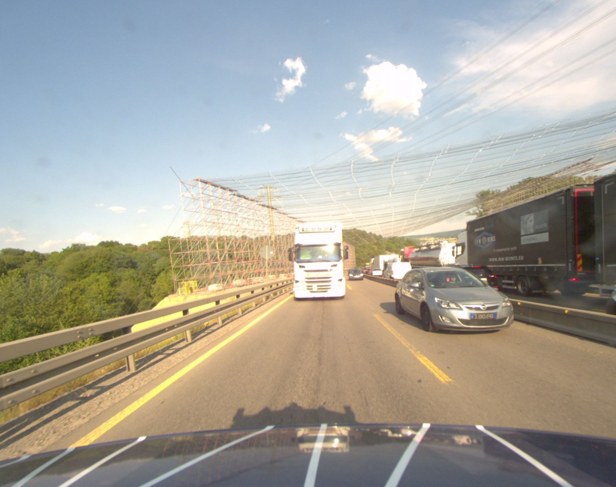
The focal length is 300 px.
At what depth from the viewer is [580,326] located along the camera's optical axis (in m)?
5.43

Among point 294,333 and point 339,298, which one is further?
point 339,298

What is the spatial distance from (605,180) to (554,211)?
2.06 metres

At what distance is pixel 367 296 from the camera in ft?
52.7

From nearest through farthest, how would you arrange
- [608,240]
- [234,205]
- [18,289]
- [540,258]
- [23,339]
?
[608,240] < [540,258] < [23,339] < [18,289] < [234,205]

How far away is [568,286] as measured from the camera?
1166 cm

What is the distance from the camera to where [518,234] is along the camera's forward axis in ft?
41.9

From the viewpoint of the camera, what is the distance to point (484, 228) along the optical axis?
15.4 metres

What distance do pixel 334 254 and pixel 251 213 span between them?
4421 cm

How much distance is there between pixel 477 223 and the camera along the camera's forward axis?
16298 millimetres

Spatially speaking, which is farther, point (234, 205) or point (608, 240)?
point (234, 205)

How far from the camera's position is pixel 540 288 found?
11.8 m

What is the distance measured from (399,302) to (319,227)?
29.0 feet

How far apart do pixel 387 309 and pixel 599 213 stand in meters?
7.15

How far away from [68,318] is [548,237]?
44.3 metres

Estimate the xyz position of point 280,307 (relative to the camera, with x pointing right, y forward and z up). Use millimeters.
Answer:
(-1208, 13291, -2851)

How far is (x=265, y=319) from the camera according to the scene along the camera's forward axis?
1006 cm

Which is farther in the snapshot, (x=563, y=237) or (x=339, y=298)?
(x=339, y=298)

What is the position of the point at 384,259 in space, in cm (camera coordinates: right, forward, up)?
(1522, 5898, -326)

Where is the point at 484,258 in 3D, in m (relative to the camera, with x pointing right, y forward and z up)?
(9.37, 15.44, -0.80)

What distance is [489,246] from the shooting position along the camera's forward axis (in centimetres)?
1500

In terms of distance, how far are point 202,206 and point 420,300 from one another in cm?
4133

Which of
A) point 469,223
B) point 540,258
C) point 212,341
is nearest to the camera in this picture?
point 212,341
